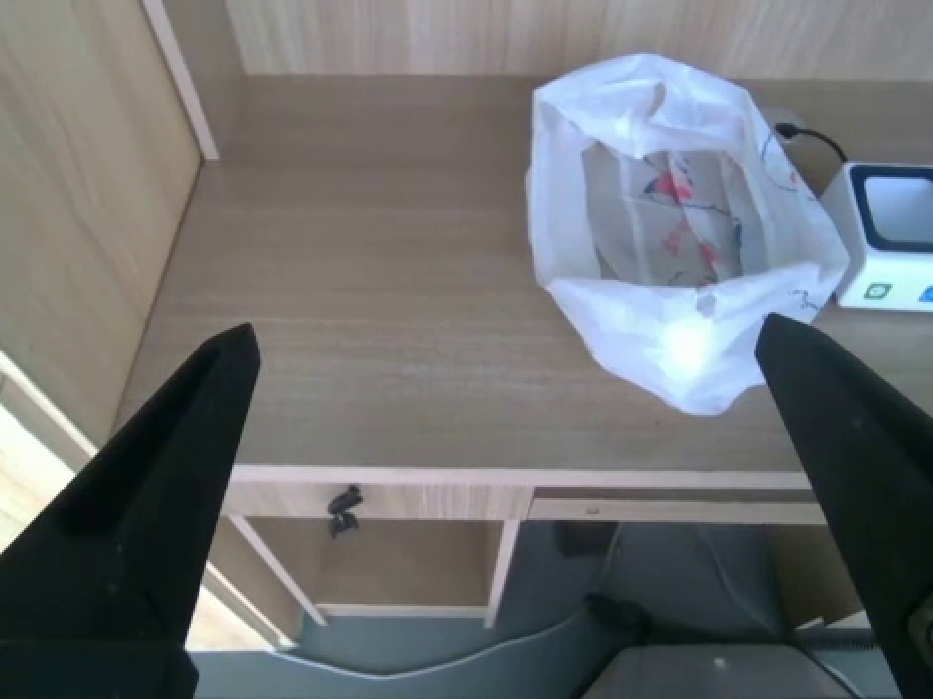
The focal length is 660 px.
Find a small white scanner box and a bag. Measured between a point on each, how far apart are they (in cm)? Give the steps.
Small white scanner box: pixel (892, 201), depth ≈ 53.4 cm
Bag: pixel (685, 239), depth ≈ 58.5 cm
Offset in the image plane ≈ 15.2 cm
Depth offset = 58.5 − 53.4 = 5.1 cm
Total distance = √(offset in the image plane² + depth offset²) = √(15.2² + 5.1²) = 16.0 cm
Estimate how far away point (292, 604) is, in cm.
102.9
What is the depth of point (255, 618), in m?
0.876
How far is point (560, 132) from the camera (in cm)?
56.2
